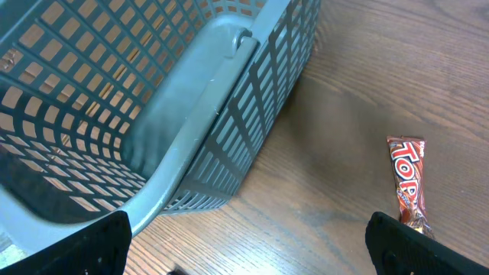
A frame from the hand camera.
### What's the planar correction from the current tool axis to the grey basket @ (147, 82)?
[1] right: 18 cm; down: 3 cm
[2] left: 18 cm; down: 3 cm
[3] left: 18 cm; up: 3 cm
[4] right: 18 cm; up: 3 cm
2

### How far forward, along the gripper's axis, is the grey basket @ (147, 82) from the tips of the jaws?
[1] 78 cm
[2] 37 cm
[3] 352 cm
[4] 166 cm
2

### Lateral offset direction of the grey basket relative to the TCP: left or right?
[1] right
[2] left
2

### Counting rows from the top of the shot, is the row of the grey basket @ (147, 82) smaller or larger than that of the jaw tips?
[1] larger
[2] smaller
2

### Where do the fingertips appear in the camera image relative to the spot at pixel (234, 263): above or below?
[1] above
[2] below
1

